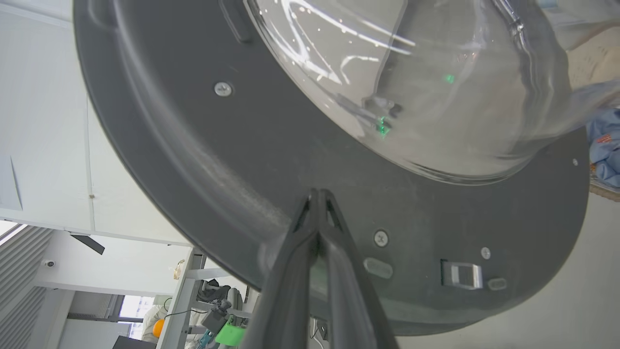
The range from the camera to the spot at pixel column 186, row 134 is 4.8 inches.
